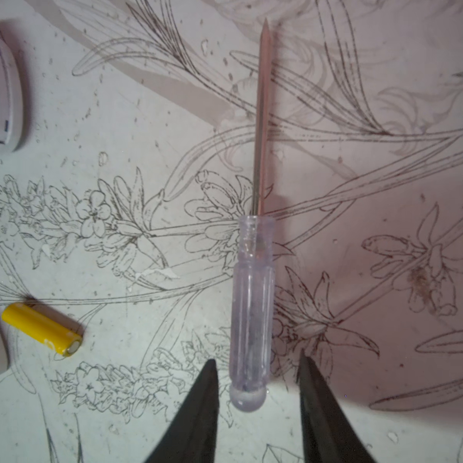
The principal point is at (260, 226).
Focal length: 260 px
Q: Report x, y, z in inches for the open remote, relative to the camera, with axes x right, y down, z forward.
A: (-4.9, -2.6, 5.0)
